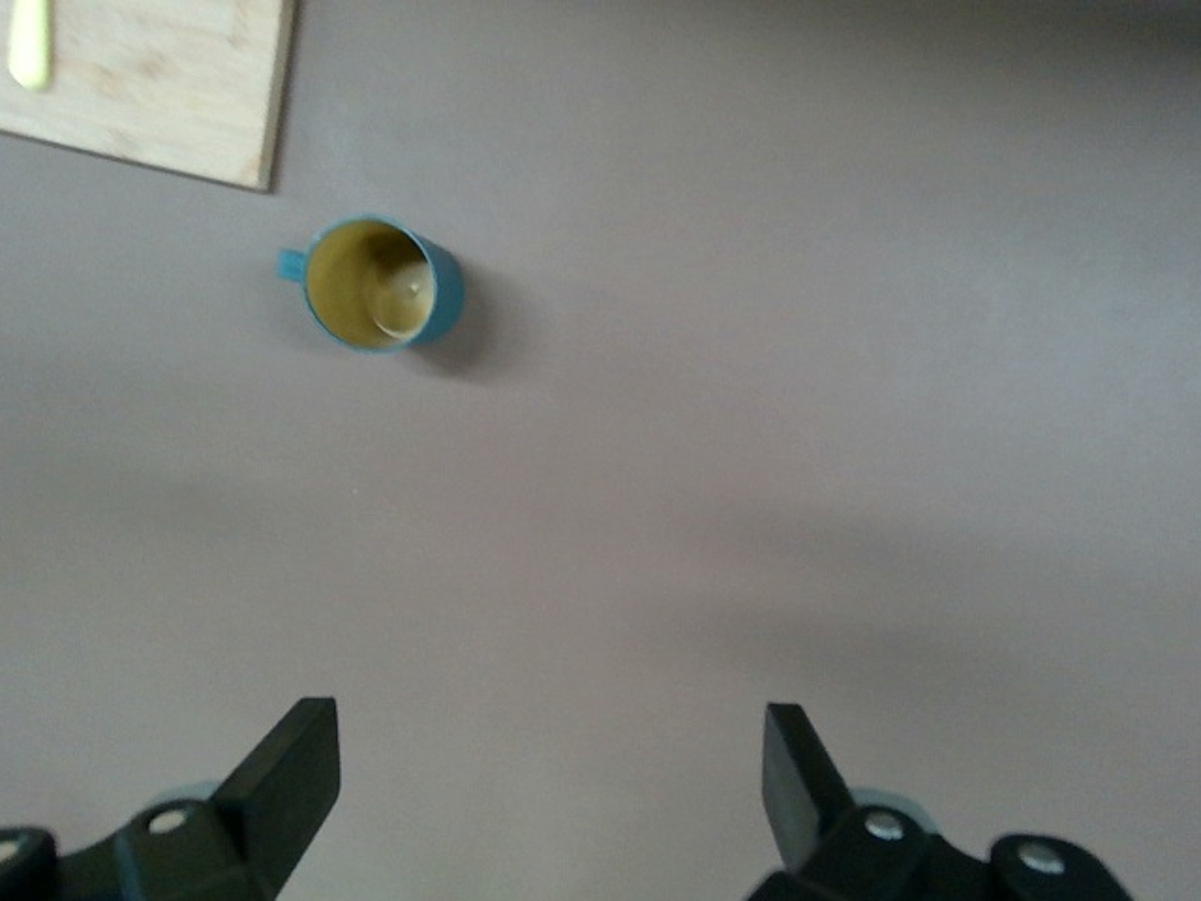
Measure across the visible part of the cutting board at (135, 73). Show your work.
Real size ≈ 15.3 cm
Edges: (53, 62), (280, 95)
Size in the image = √((280 − 53)² + (95 − 62)²) = 229 px
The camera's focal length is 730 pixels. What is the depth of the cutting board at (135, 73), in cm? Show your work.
Depth = focal length × real size / size in the image = 730 × 15.3 / 229 = 48.8 cm
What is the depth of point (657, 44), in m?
0.495
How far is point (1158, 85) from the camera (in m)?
0.492
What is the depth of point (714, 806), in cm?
59.1
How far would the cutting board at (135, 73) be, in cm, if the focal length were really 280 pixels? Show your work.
Depth = focal length × real size / size in the image = 280 × 15.3 / 229 = 18.7 cm
